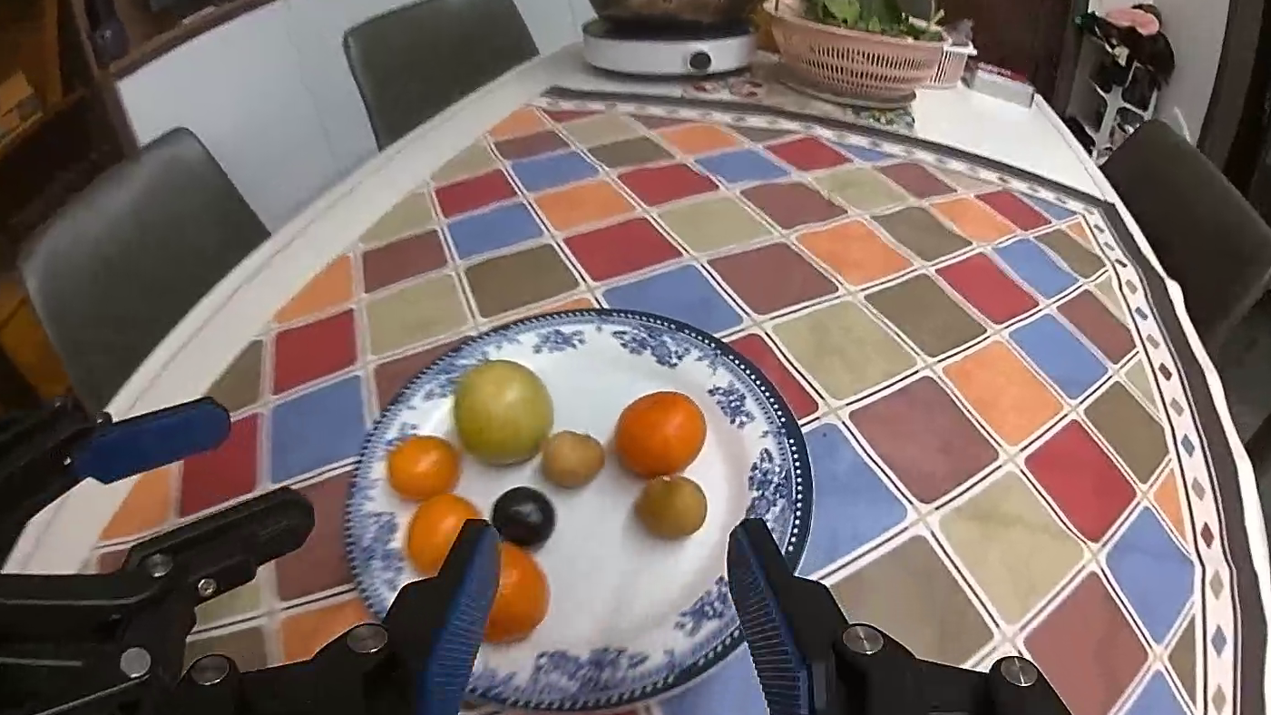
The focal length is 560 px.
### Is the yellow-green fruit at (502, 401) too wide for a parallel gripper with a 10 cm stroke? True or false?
false

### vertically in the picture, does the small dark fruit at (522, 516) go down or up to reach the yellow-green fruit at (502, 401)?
up

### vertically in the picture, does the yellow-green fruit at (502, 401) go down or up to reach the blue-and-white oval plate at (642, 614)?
down

